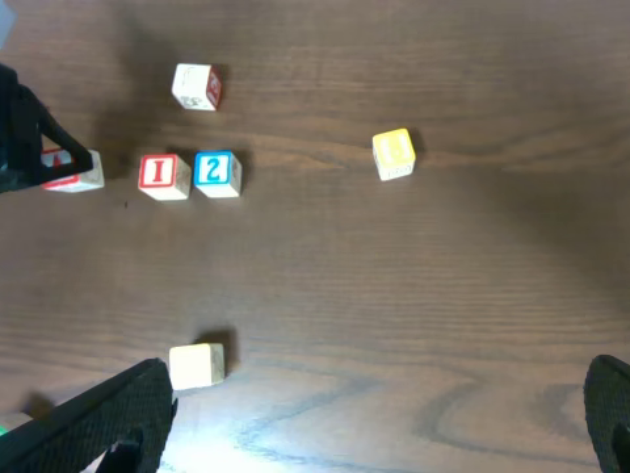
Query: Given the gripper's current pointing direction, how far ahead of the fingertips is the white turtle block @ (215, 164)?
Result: 27.2 cm.
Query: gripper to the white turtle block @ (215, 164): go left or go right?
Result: Left.
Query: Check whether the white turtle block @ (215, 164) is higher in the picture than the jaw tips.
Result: Yes.
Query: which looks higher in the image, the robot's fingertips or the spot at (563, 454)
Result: The robot's fingertips.
